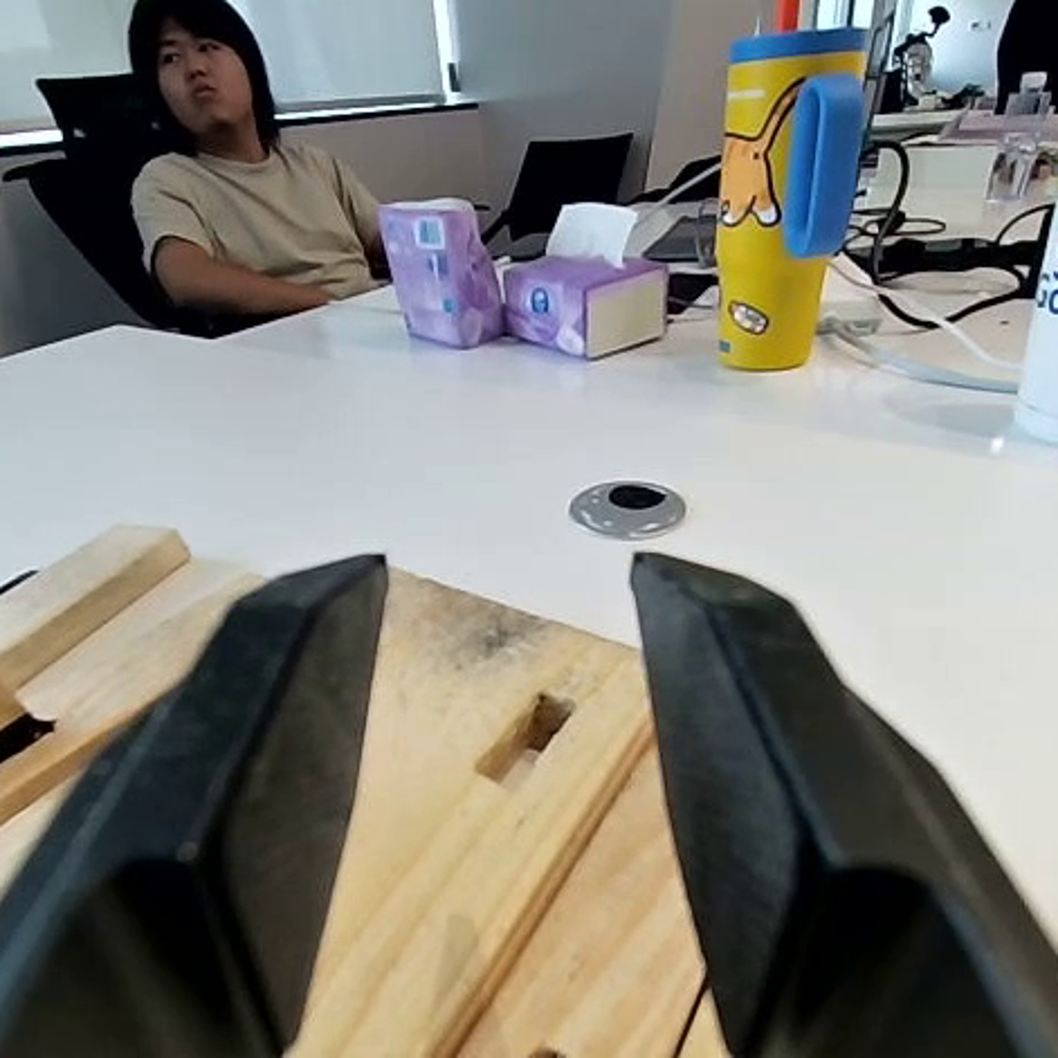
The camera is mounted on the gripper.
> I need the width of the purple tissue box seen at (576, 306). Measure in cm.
The span of the purple tissue box seen at (576, 306) from edge to edge is 8.3 cm.
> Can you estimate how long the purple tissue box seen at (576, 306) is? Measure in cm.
Judging from the image, the purple tissue box seen at (576, 306) is about 14.3 cm long.
